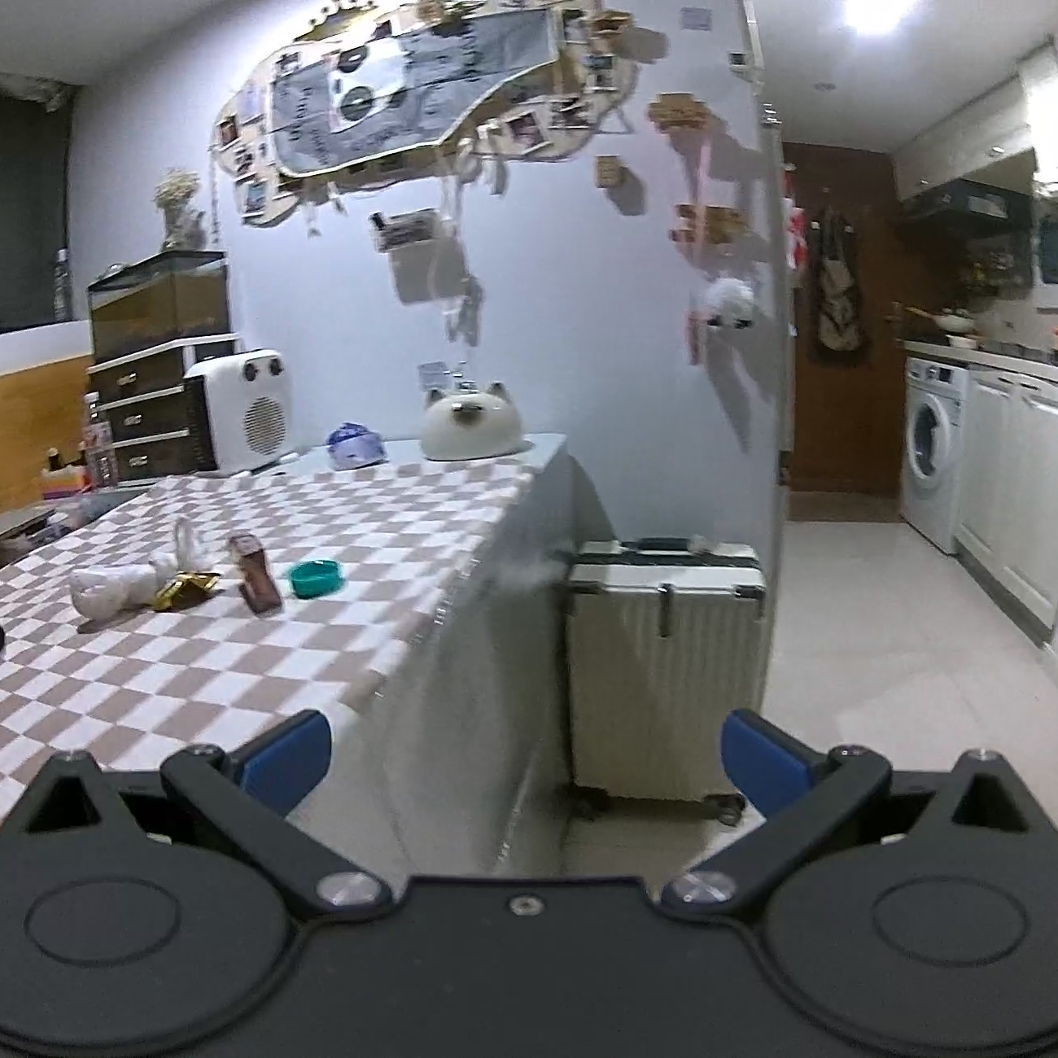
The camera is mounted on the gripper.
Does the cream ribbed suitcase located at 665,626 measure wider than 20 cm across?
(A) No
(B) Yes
B

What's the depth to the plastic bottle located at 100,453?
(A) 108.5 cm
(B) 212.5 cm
A

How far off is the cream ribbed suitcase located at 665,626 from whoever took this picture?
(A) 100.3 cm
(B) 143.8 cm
A

